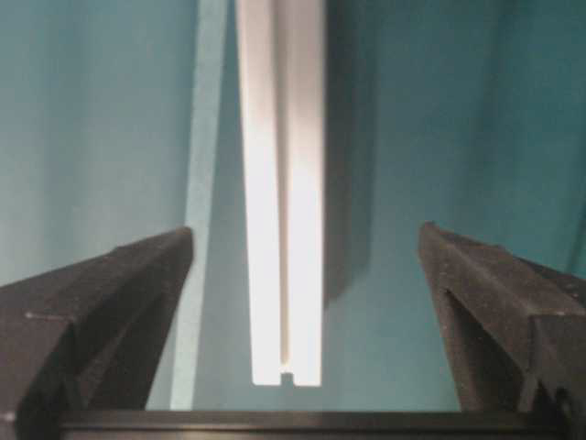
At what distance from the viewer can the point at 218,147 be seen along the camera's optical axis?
0.276m

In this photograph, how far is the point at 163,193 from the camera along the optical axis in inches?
11.20

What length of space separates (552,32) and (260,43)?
0.429ft

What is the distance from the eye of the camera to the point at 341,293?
0.302 meters

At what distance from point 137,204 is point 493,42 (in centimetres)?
17.8

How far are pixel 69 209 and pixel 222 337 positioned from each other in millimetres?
100

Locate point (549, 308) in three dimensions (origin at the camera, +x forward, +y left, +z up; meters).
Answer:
(0.092, -0.040, -0.012)

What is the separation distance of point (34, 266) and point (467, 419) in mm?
268

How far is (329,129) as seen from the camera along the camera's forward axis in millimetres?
272

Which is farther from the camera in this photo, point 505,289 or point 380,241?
point 380,241

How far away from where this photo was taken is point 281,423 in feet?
0.249

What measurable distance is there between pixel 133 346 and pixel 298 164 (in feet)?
0.410

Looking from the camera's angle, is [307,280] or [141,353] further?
[307,280]

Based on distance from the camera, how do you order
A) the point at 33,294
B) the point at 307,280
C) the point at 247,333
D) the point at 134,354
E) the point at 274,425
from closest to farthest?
the point at 274,425
the point at 33,294
the point at 134,354
the point at 307,280
the point at 247,333

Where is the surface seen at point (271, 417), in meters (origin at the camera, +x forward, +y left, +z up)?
(0.077, 0.002, -0.024)

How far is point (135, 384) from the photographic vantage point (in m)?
0.129

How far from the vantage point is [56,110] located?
0.271 m

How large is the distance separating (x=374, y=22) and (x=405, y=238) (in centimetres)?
10.1

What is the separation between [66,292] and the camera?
98mm

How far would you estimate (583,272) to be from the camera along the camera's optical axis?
29.4 centimetres

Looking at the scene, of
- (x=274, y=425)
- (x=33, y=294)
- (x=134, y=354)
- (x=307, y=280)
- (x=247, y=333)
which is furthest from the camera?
(x=247, y=333)

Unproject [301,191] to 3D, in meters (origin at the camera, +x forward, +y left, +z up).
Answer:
(0.238, -0.005, 0.015)

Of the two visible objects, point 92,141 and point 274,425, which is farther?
point 92,141
